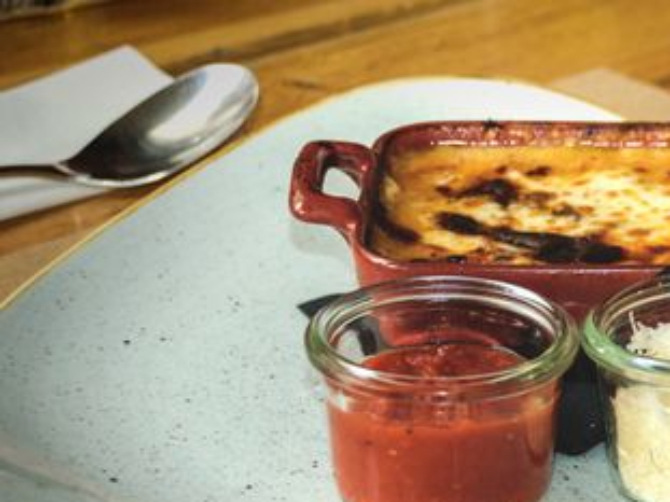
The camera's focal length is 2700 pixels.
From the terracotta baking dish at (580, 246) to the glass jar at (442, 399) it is 10.4 cm.
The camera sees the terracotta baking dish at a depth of 76.0 cm.
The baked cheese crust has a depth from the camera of 79.5 cm.
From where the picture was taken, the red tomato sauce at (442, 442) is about 67.2 cm away.
